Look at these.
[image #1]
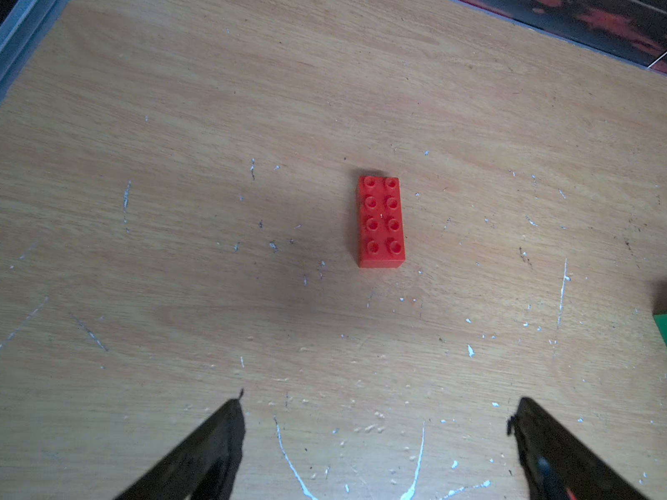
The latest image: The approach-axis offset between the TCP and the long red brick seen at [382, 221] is 13.5 centimeters.
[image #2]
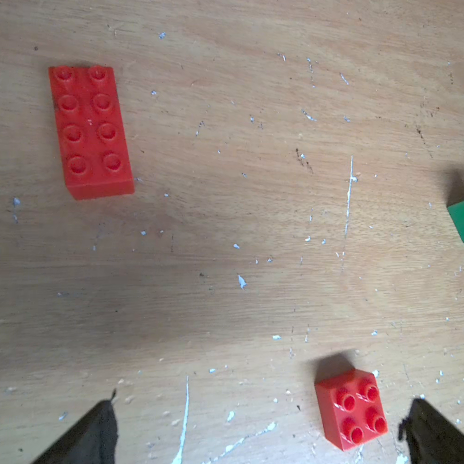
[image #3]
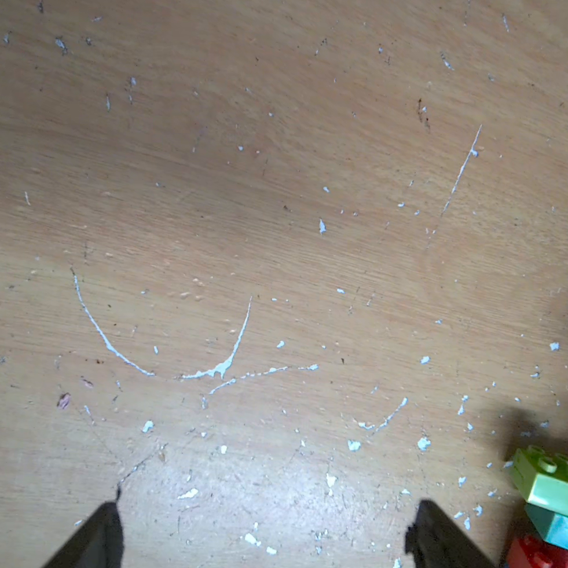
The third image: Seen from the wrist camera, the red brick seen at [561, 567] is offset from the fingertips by 19.3 centimeters to the right.
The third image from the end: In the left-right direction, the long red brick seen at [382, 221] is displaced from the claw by 0.7 centimeters to the right.
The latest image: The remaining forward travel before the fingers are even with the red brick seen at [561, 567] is 8.7 centimeters.
